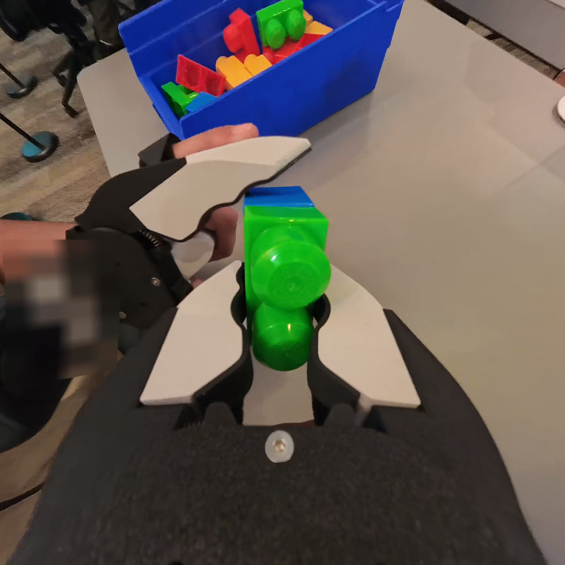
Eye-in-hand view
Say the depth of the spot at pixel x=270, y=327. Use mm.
89
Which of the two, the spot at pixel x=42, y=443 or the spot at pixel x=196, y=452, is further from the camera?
spot at pixel x=42, y=443
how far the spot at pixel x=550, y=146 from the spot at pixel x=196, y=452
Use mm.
450
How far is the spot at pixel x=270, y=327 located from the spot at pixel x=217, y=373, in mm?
27
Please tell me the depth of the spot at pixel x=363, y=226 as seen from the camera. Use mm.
282
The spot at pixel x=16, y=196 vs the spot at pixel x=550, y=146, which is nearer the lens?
spot at pixel x=550, y=146
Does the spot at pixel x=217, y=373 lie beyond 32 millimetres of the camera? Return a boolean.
true
